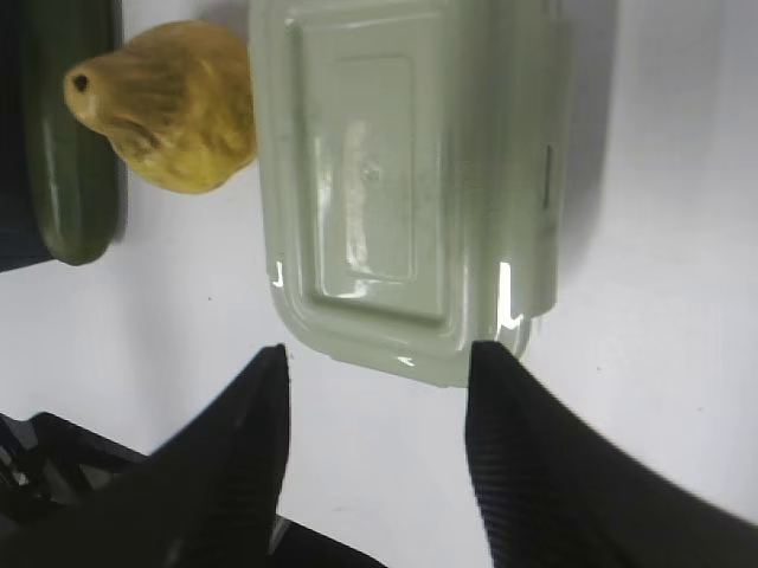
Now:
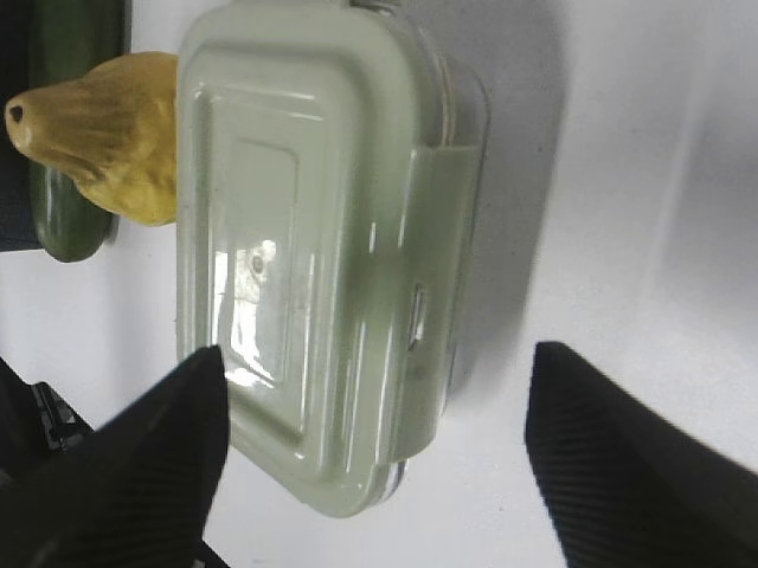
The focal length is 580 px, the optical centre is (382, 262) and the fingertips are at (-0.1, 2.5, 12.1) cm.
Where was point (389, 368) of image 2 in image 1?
[531, 227]
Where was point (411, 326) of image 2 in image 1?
[545, 185]
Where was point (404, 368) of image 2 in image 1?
[542, 226]
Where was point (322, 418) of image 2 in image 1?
[464, 294]
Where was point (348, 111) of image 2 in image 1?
out of view
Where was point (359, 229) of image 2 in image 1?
[491, 105]
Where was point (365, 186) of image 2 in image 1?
[494, 63]
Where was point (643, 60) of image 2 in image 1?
out of view
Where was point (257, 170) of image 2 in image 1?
[366, 82]
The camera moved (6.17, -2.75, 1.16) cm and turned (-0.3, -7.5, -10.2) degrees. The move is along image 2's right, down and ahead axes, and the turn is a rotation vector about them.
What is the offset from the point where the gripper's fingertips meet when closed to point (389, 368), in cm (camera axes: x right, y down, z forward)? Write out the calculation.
Match in image 1: (531, 227)
Lens distortion: small
With the camera's turn undone = (531, 227) rotated by (0.3, 7.5, 10.2) degrees = (619, 257)
Disparity in x = 619 − 389 = 230 px
Pixels from centre = 619 − 382 = 237 px
Depth = (focal length × move right − pixels from centre × move ahead) ÷ disparity = (580 × 6.17 − 237 × 1.16) ÷ 230 = (3578.6 − 274.92) ÷ 230 = 3303.68 ÷ 230 = 14.4 cm
Right of the camera = (x − centre x) × depth ÷ focal length = (389 − 382) × 14.4 ÷ 580 = 0.2 cm
Down from the camera = (y − centre y) × depth ÷ focal length = (368 − 262) × 14.4 ÷ 580 = 2.6 cm
Offset = (right, down, depth) − fingertips = (0.2, 2.6, 14.4) − (-0.1, 2.5, 12.1) = (0.3, 0.1, 2.3) cm
Between the fingers? no
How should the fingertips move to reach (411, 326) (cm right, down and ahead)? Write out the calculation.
Match in image 1: (545, 185)
Lens distortion: small
With the camera's turn undone = (545, 185) rotated by (0.3, 7.5, 10.2) degrees = (642, 217)
Disparity in x = 642 − 411 = 231 px
Pixels from centre = 642 − 382 = 260 px
Depth = (focal length × move right − pixels from centre × move ahead) ÷ disparity = (580 × 6.17 − 260 × 1.16) ÷ 231 = (3578.6 − 301.6) ÷ 231 = 3277 ÷ 231 = 14.2 cm
Right of the camera = (x − centre x) × depth ÷ focal length = (411 − 382) × 14.2 ÷ 580 = 0.7 cm
Down from the camera = (y − centre y) × depth ÷ focal length = (326 − 262) × 14.2 ÷ 580 = 1.6 cm
Offset = (right, down, depth) − fingertips = (0.7, 1.6, 14.2) − (-0.1, 2.5, 12.1) = (0.8, -0.9, 2.1) cm
Between the fingers? no
